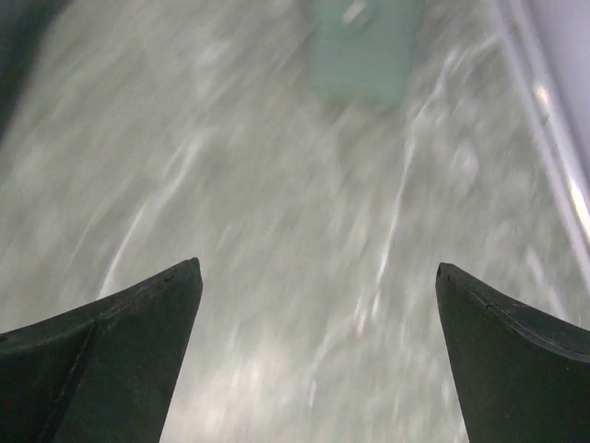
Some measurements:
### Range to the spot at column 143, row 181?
32.9cm.

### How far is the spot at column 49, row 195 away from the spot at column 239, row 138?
15.5cm.

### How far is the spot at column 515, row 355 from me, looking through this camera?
8.0cm.

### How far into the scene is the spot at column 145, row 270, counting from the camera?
33.8cm.

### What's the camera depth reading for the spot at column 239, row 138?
32.4cm.

